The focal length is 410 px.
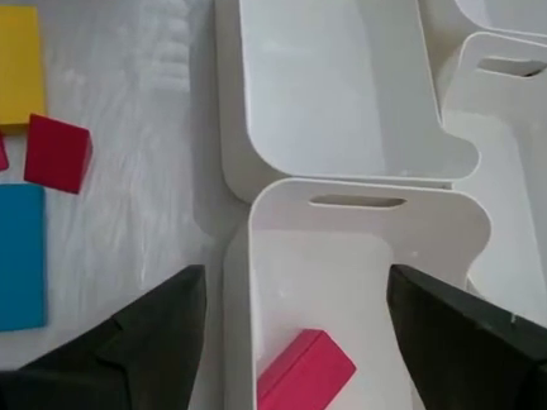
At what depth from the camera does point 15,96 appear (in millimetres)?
225

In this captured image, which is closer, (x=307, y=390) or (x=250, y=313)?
(x=250, y=313)

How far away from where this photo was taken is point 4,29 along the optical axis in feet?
0.761

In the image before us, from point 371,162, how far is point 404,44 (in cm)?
8.6

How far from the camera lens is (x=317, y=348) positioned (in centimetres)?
22.5

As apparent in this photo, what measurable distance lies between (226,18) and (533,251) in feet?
0.965

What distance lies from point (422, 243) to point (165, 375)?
22.8 centimetres

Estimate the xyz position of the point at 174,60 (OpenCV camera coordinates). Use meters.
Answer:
(-0.068, -0.099, 0.281)

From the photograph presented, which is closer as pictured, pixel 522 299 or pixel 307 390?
pixel 307 390

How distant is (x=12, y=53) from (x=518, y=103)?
36.4cm

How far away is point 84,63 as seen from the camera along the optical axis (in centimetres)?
26.0

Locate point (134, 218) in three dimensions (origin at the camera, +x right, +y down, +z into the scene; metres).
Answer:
(-0.084, 0.008, 0.245)

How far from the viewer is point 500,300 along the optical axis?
312 millimetres

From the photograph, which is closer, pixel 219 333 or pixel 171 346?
pixel 171 346

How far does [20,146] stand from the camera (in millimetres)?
233

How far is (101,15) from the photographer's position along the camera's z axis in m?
0.272

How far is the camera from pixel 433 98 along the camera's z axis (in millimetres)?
268

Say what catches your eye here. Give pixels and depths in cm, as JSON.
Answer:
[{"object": "red block", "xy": [307, 378], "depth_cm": 21.8}]
